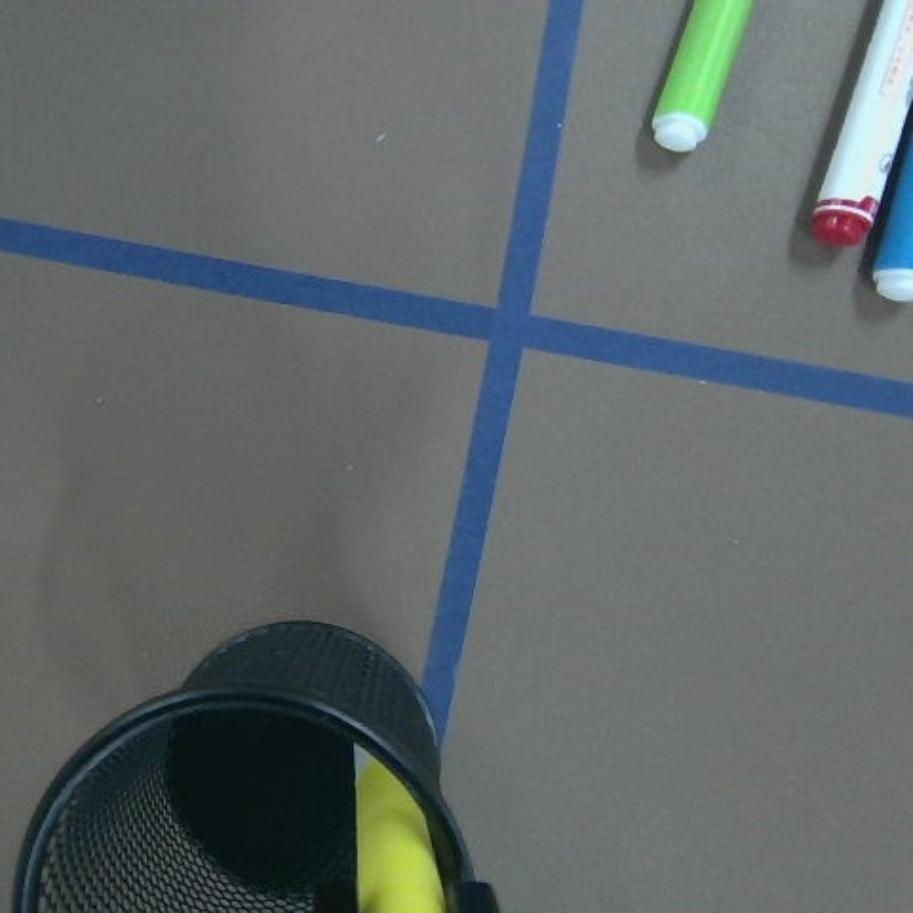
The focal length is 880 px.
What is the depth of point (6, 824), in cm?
27.0
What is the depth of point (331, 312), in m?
0.265
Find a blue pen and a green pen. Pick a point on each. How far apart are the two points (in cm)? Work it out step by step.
Blue pen: at (906, 261), depth ~ 24.5 cm
Green pen: at (691, 118), depth ~ 24.9 cm
Gap in the image plane ~ 7.2 cm
Depth gap = 24.9 - 24.5 = 0.4 cm
Straight-line distance = sqrt(gap in the image plane**2 + depth gap**2) = sqrt(7.2**2 + 0.4**2) = 7.2 cm
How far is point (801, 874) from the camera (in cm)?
25.5
